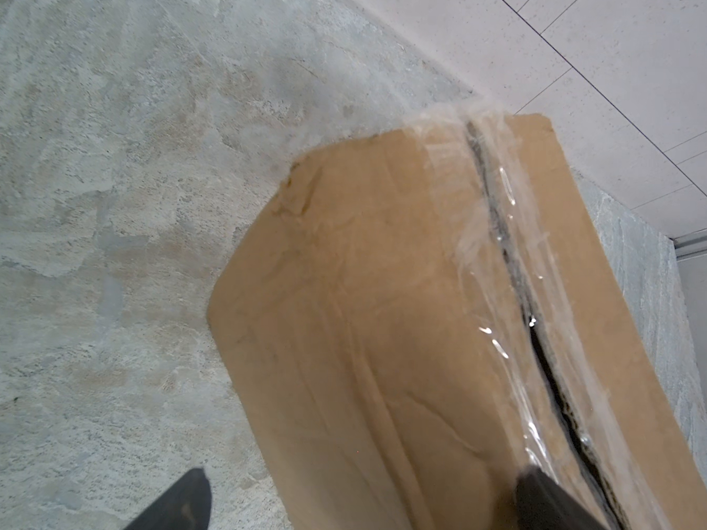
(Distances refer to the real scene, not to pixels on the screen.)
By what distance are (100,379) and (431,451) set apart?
18.2 cm

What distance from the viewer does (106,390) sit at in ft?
0.59

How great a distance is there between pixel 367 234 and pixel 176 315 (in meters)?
0.17

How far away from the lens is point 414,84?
37.1 centimetres

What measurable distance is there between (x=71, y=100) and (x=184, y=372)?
16.1 cm

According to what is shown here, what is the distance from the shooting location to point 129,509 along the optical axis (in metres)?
0.17

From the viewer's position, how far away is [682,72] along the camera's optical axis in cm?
39.5

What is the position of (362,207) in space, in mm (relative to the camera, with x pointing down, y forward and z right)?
(-12, 83, 2)

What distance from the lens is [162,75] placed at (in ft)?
0.79

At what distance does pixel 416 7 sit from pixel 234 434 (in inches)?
16.15

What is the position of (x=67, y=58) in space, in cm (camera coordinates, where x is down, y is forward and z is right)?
(-11.3, 21.6, -16.8)

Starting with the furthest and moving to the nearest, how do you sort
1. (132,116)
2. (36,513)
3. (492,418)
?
(132,116) > (36,513) > (492,418)

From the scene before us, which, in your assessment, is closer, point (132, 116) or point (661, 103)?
point (132, 116)

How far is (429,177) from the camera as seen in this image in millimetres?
95

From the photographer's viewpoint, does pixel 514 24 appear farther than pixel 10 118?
Yes

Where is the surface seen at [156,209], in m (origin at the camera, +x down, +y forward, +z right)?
(-0.031, 0.216, -0.119)

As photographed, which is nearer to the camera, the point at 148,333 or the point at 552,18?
the point at 148,333

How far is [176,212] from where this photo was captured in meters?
0.22

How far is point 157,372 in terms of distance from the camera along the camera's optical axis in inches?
7.58

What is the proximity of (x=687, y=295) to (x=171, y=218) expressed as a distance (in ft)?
2.74

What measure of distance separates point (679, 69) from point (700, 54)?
0.74 inches

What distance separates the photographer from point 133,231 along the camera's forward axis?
0.21m

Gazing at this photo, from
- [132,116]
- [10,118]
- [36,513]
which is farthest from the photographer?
[132,116]
